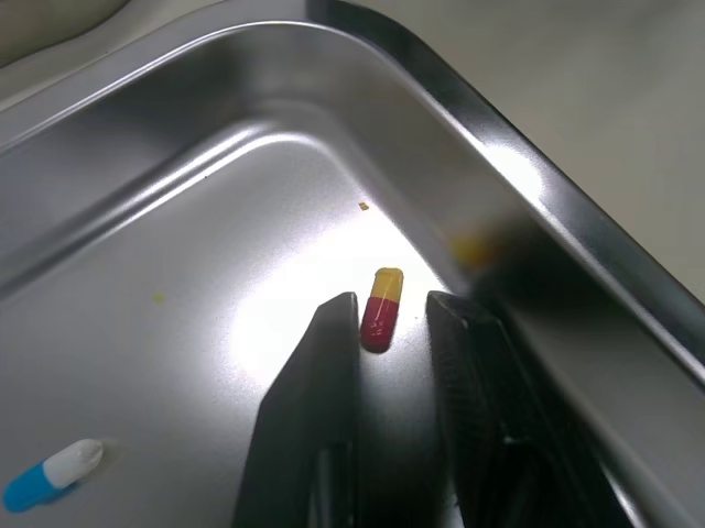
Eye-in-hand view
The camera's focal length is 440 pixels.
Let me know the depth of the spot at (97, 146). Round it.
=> roughly 0.10 metres
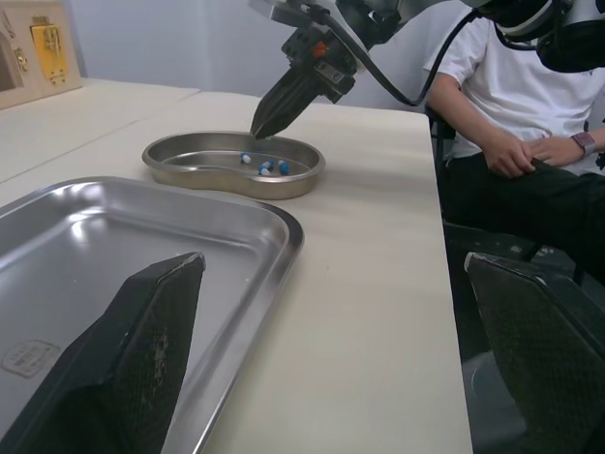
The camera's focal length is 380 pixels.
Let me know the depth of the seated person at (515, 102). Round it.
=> roughly 0.96 metres
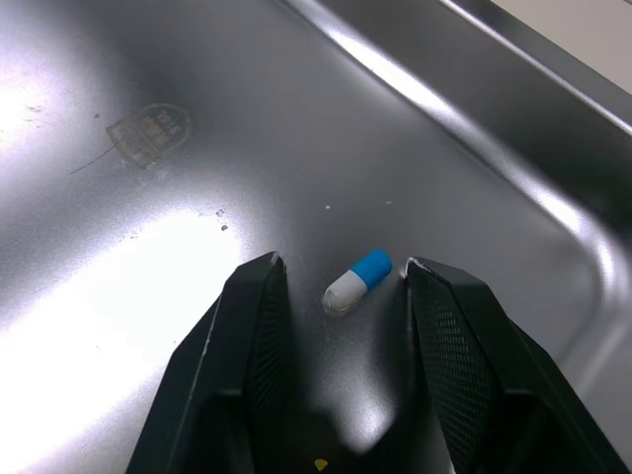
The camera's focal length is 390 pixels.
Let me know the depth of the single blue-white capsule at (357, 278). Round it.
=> roughly 0.10 metres
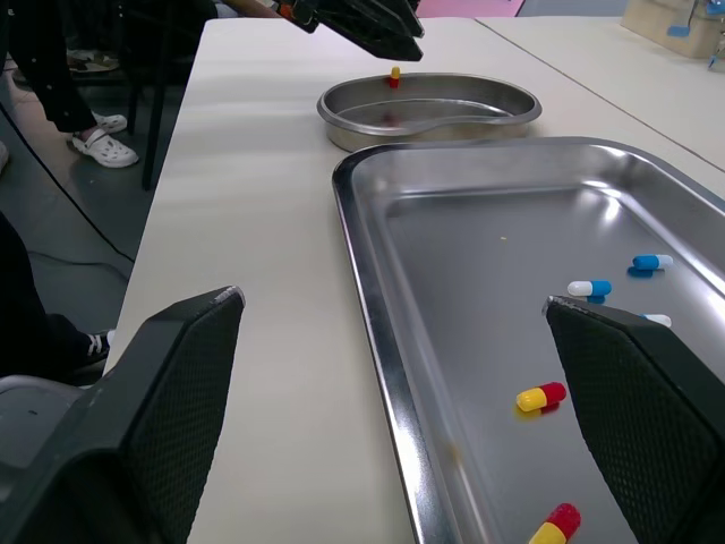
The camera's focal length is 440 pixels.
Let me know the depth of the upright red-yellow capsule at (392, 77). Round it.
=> roughly 0.39 metres
